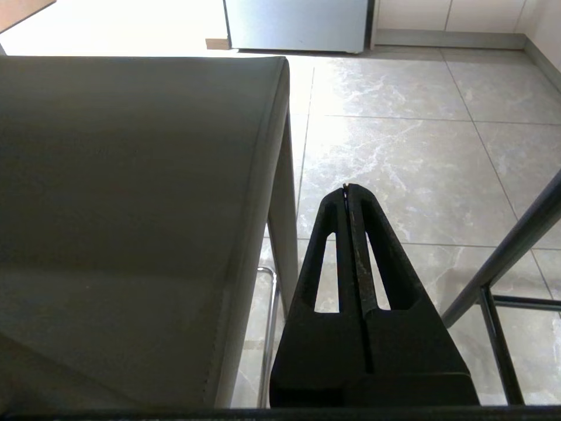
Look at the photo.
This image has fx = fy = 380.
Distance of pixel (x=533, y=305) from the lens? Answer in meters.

Its depth is about 0.670 m.

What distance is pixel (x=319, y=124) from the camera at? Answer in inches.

Around 53.5 in.

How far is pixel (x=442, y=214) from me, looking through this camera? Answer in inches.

Maybe 40.3 in.

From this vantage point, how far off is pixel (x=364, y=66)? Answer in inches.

65.8 in from the camera.

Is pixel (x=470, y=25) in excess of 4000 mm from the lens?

No.

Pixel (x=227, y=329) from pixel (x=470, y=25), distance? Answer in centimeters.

Somewhere around 196.4 cm.

